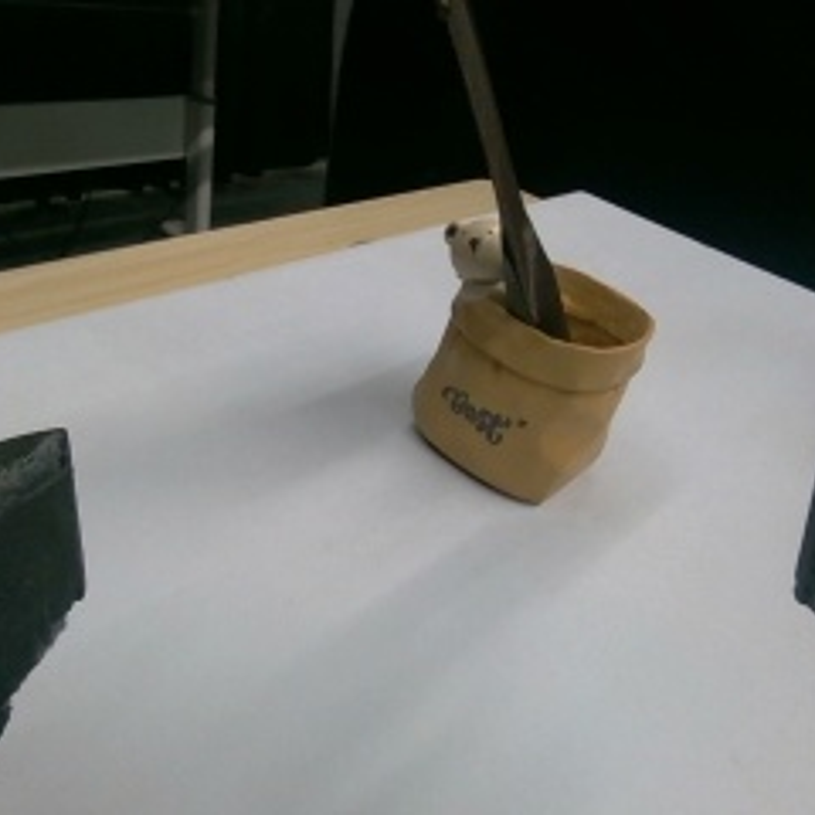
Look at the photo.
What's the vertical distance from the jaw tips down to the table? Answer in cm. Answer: 13.1 cm.
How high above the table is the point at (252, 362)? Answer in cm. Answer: 0.0 cm.
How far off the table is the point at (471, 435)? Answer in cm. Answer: 2.4 cm.
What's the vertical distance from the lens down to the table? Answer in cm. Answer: 20.2 cm.
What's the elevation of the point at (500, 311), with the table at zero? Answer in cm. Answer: 7.7 cm.
